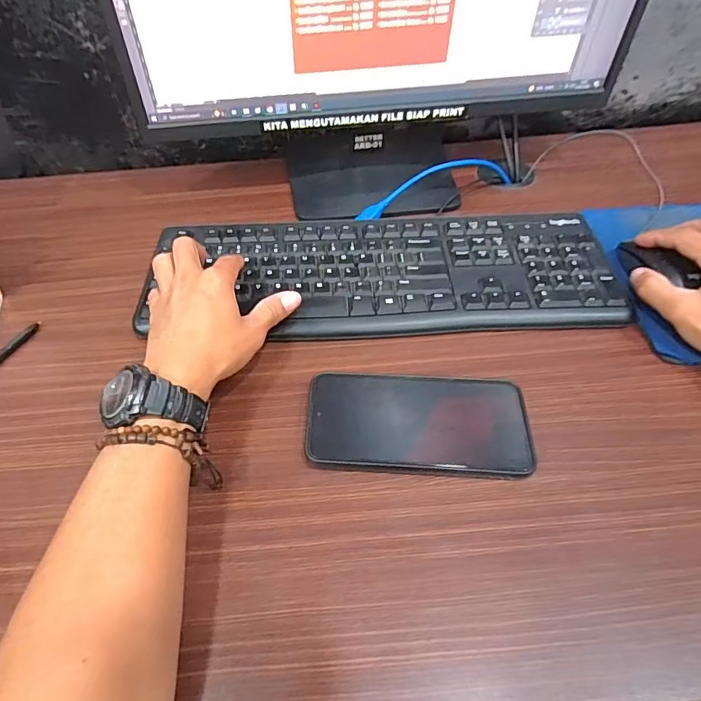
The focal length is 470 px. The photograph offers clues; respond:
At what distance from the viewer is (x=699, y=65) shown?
65.1 cm

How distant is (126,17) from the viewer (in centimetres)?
41.8

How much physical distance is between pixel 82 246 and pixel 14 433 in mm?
246

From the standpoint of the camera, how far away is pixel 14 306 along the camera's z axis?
44.4 centimetres

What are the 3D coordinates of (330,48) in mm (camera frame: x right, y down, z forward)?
(-22, -290, 463)

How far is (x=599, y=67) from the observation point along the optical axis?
51.6cm

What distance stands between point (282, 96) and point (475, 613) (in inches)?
19.13

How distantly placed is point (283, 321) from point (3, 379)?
0.25m

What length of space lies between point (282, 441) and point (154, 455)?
4.23 inches

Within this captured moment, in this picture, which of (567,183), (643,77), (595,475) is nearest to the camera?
(595,475)

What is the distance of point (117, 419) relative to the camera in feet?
0.91

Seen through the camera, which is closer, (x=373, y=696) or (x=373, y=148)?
(x=373, y=696)

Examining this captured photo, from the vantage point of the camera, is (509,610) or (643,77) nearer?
(509,610)

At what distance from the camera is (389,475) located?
340 millimetres

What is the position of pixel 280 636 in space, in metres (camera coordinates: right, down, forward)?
(-0.043, 0.171, 0.276)

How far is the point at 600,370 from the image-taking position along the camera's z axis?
1.340 feet

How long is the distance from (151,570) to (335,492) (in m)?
0.13

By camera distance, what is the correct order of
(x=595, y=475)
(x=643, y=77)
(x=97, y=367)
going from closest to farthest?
(x=595, y=475) < (x=97, y=367) < (x=643, y=77)

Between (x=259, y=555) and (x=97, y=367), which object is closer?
(x=259, y=555)

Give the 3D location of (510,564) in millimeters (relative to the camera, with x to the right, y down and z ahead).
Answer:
(98, 135, 305)

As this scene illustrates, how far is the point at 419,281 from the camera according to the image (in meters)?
0.45

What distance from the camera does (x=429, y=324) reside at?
16.68 inches

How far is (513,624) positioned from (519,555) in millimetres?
41
